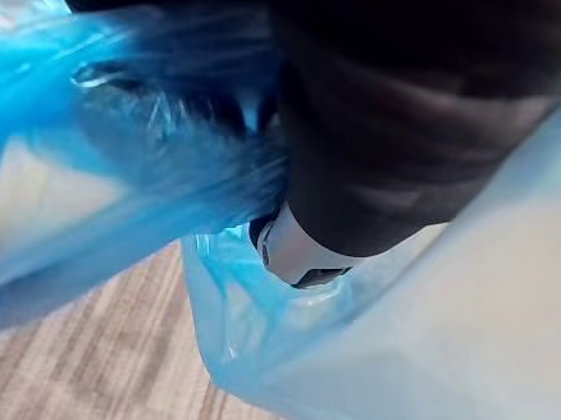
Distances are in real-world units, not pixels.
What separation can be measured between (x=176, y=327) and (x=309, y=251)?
0.59 meters

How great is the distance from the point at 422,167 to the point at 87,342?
58.3 cm

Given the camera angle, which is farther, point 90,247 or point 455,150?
point 90,247

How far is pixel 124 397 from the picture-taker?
547 mm

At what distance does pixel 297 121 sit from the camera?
0.226 ft

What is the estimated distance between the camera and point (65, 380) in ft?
1.68

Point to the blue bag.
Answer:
[498,324]

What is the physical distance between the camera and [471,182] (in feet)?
0.23

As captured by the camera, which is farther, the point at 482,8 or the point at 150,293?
the point at 150,293

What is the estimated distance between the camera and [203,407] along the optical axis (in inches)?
24.11

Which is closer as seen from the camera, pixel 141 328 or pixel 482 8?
pixel 482 8

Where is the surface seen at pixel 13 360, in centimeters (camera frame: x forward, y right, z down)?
(48.6, -32.0, 18.1)

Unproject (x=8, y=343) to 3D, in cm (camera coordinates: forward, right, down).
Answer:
(48.7, -32.7, 16.1)

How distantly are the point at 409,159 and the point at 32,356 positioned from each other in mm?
576

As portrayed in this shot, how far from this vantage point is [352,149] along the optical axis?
0.213 feet

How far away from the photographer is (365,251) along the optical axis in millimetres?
83

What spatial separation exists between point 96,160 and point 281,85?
48 millimetres

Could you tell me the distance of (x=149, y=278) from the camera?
0.62 metres
